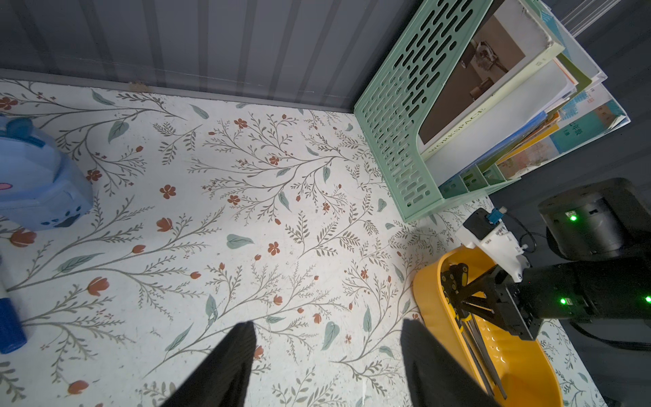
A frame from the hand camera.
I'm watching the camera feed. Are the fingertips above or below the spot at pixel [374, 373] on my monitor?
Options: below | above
above
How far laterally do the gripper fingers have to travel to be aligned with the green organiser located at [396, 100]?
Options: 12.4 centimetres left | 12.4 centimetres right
12.4 centimetres right
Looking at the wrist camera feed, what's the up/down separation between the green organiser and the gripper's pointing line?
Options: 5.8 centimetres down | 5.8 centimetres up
5.8 centimetres up
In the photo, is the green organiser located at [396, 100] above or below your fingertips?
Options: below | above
above
